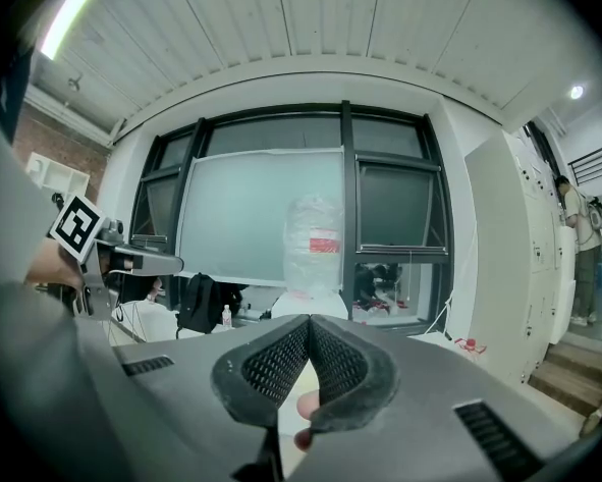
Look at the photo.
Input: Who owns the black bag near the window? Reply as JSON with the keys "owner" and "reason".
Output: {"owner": null, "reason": "The photo doesn't show who the bag belongs to."}
Input: The bottle at column 314, row 244 or point column 237, row 233: which one is nearer the camera?
Output: The bottle at column 314, row 244.
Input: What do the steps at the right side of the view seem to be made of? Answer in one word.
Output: Wood
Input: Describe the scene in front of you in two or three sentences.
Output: A pair of dark gripper fingers is in the foreground of a wide, fisheye view of a room with white walls and a ribbed white ceiling. Ahead is a large dark-framed window partly covered by a pale panel, with a clear plastic-wrapped object and a black bag in front of it. On the right there are pale lockers, and a person is standing beyond them near some steps.
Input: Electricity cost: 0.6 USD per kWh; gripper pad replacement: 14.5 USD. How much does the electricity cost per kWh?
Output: The electricity costs 0.6 USD per kWh.
